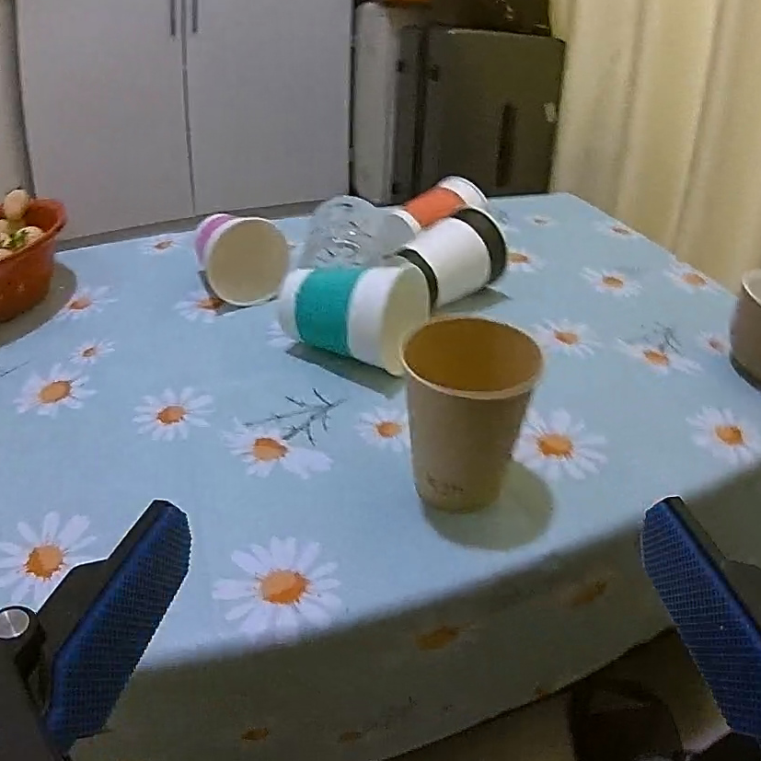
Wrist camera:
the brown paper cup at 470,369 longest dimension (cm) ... 10.0
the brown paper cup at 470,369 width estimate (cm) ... 5.6
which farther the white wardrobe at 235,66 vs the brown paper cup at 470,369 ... white wardrobe
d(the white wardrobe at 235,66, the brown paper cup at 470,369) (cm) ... 153.5
